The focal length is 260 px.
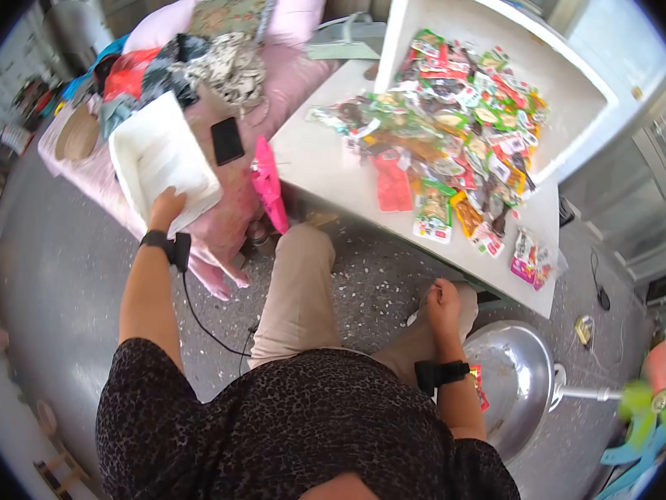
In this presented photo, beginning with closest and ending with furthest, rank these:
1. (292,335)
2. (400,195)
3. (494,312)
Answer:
(292,335)
(400,195)
(494,312)

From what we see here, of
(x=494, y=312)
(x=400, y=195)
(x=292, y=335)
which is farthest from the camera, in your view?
(x=494, y=312)

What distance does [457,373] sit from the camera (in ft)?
1.20

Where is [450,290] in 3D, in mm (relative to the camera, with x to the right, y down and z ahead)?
(219, 76, 436)

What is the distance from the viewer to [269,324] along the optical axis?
460 mm

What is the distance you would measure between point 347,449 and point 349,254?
31.50 inches

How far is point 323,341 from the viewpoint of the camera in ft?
1.54

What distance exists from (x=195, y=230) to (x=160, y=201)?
0.377 ft

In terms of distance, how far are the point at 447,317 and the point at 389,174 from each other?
0.997 ft

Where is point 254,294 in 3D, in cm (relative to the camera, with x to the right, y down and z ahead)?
(-28.5, 16.1, 88.8)

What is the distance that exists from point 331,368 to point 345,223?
2.404 ft

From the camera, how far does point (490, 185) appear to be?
18.92 inches

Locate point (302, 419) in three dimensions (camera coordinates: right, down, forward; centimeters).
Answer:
(-2.9, 16.1, 20.3)

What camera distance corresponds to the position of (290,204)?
64.8cm

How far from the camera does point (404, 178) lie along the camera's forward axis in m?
0.50

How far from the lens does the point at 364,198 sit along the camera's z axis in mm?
501

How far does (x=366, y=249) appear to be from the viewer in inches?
37.88

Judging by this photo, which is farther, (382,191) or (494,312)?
(494,312)

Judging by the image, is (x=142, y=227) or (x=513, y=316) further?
(x=513, y=316)

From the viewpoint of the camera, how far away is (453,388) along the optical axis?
0.35 metres

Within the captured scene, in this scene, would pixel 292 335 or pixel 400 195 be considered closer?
pixel 292 335

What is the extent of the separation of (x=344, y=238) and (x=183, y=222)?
0.60 meters

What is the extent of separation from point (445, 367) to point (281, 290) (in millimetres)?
335
